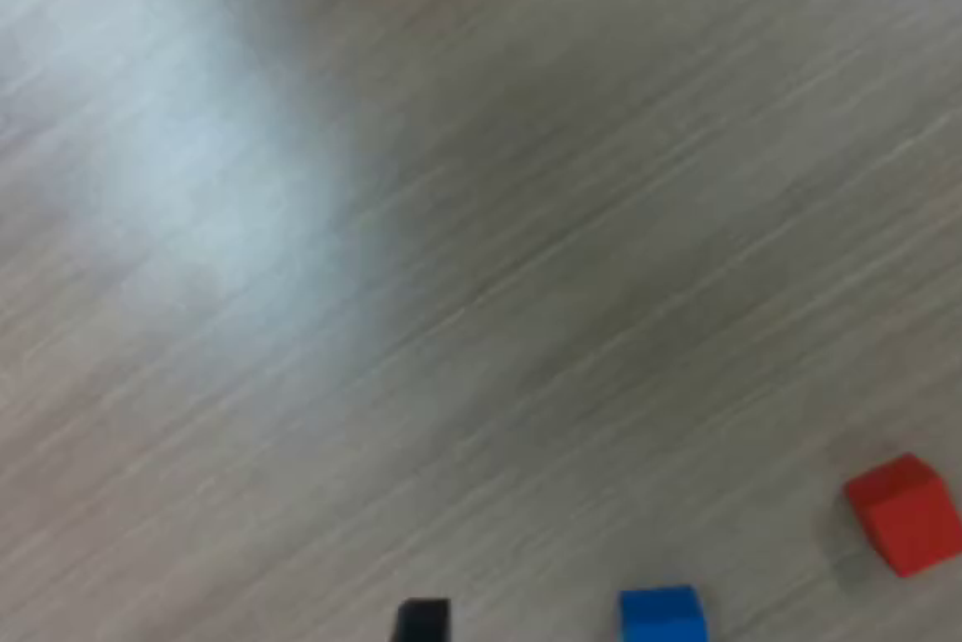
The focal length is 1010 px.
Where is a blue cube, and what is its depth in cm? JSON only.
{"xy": [665, 627], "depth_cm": 31.8}
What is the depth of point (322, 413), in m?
0.342
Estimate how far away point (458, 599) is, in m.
0.347
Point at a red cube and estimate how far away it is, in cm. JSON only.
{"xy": [901, 500], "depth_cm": 31.6}
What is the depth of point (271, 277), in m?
0.339
